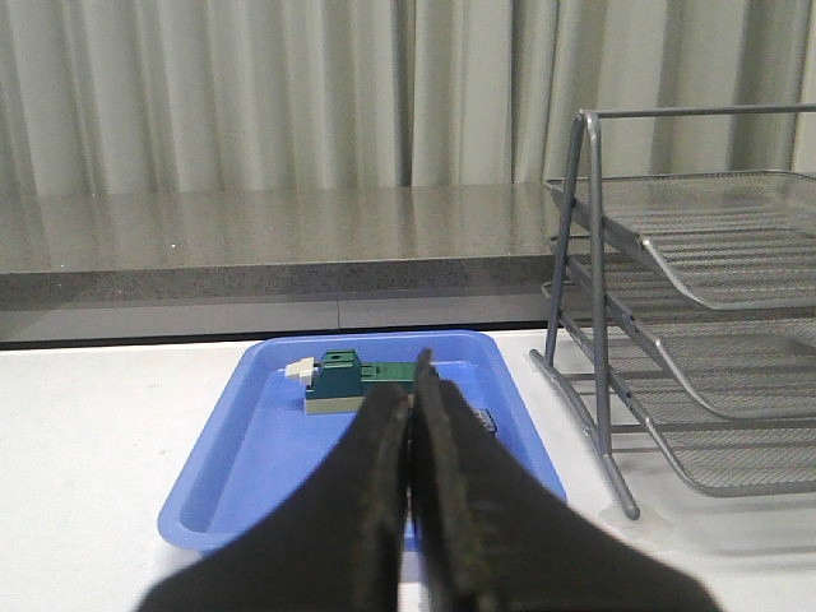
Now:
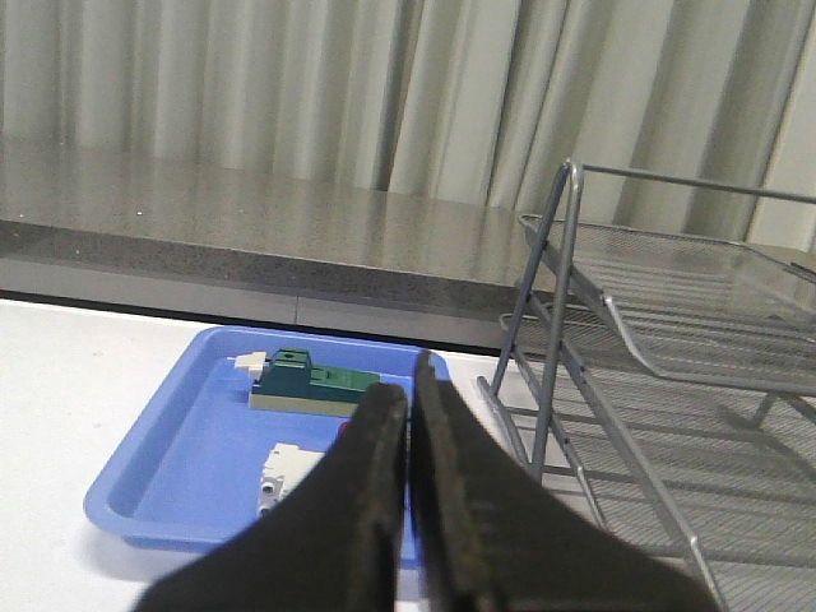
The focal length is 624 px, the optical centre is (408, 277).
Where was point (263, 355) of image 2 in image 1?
[311, 360]
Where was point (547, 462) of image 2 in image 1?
[614, 422]
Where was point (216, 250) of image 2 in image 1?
[250, 268]
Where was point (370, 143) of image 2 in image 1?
[386, 142]
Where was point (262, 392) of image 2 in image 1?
[315, 396]
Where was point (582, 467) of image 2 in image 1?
[652, 422]
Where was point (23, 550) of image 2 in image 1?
[106, 579]
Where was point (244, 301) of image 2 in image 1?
[286, 313]
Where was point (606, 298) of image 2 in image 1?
[643, 241]
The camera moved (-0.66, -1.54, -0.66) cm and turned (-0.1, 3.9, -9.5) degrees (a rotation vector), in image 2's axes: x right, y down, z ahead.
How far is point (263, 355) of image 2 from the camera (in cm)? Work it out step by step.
Same point in image 1: (311, 360)
Lens distortion: small
With the camera's turn undone = (311, 360) rotated by (0.1, -3.9, 9.5) degrees = (255, 339)
Parallax in y = 339 − 355 = -16 px
Pixels from centre = 339 − 277 = 62 px
Depth = (focal length × move down − pixels from centre × move ahead) ÷ parallax = (624 × (-1.54) − 62 × (-0.66)) ÷ (-16) = (-960.96 − (-40.92)) ÷ (-16) = -920.04 ÷ (-16) = 57.5 cm
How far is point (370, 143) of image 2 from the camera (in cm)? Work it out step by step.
Same point in image 1: (386, 142)
Lens distortion: small
With the camera's turn undone = (386, 142) rotated by (0.1, -3.9, 9.5) degrees = (366, 135)
Parallax in y = 135 − 143 = -8 px, too small to triangulate
Depth by eye ≈ 125.5 cm
